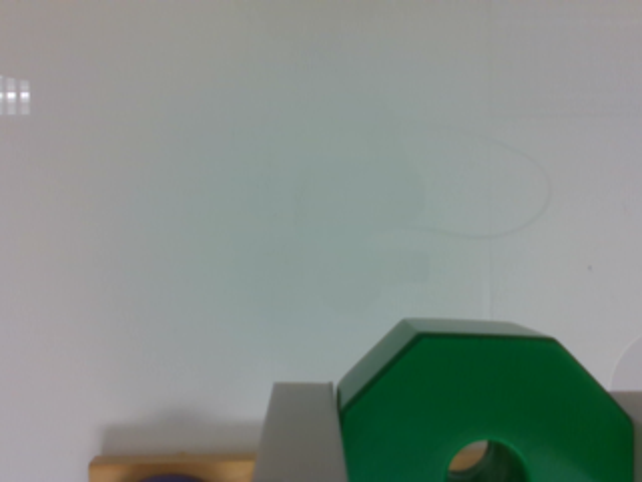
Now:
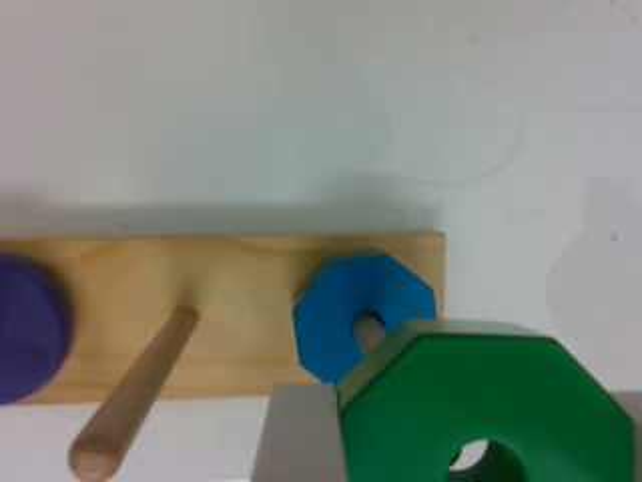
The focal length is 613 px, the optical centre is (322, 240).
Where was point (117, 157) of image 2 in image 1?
[272, 381]
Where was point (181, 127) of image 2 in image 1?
[328, 353]
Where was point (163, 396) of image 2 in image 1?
out of view
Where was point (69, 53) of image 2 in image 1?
[234, 292]
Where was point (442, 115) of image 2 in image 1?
[563, 340]
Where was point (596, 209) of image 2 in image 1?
out of view
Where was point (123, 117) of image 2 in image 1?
[278, 346]
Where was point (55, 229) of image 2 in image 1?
[216, 446]
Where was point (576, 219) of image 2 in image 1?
out of view
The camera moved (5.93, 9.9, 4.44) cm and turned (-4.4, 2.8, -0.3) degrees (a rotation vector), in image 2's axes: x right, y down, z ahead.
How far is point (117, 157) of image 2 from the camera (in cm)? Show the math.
Same point in image 1: (272, 381)
Lens distortion: small
Corrected for the turn = (272, 381) rotated by (4.4, -2.8, 0.3) degrees = (242, 332)
Disparity in y = 332 − 157 = 175 px
Pixels from centre = 332 − 240 = 92 px
Depth = (focal length × move down − pixels from centre × move ahead) ÷ disparity = (613 × 9.9 − 92 × 4.44) ÷ 175 = (6068.7 − 408.48) ÷ 175 = 5660.22 ÷ 175 = 32.3 cm
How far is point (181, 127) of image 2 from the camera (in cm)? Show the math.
Same point in image 1: (328, 353)
Lens distortion: small
Corrected for the turn = (328, 353) rotated by (4.4, -2.8, 0.3) degrees = (298, 305)
Disparity in y = 305 − 127 = 178 px
Pixels from centre = 305 − 240 = 65 px
Depth = (focal length × move down − pixels from centre × move ahead) ÷ disparity = (613 × 9.9 − 65 × 4.44) ÷ 178 = (6068.7 − 288.6) ÷ 178 = 5780.1 ÷ 178 = 32.5 cm
